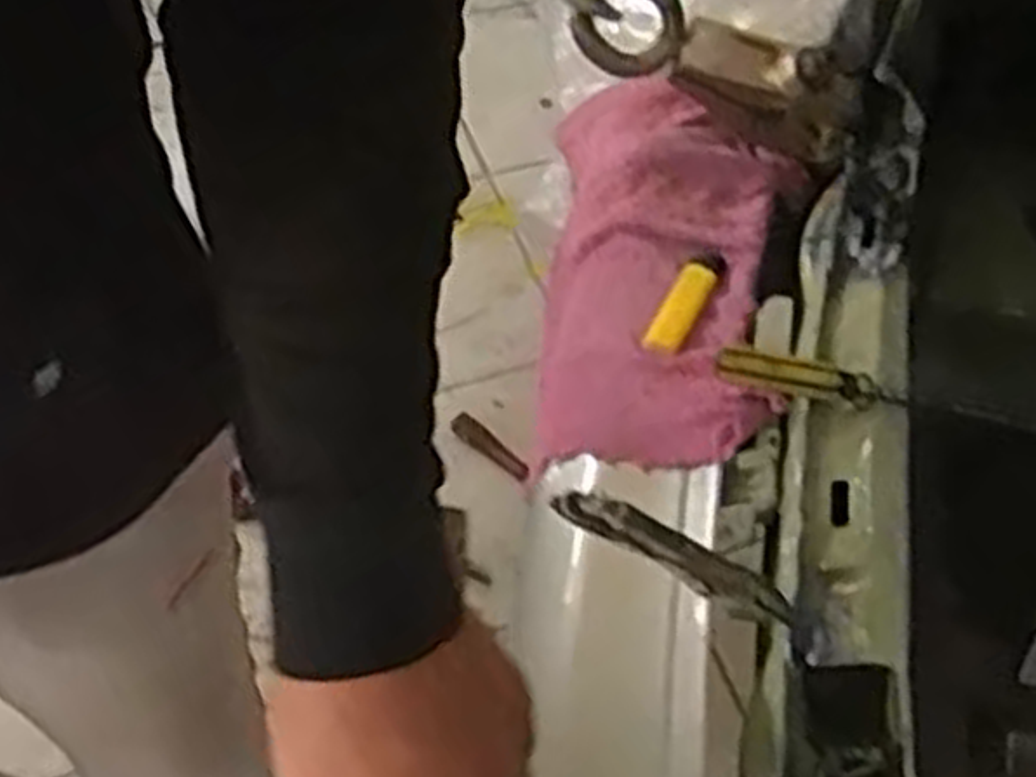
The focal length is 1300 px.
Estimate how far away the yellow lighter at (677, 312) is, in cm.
80.8
